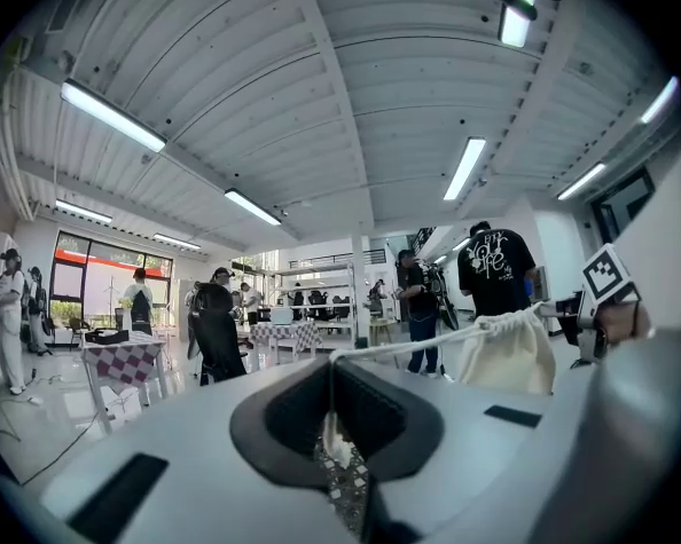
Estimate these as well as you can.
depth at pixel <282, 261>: 5.02 metres
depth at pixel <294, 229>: 4.04 metres
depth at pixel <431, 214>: 3.71 metres
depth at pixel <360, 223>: 4.03 metres
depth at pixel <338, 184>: 2.59 metres
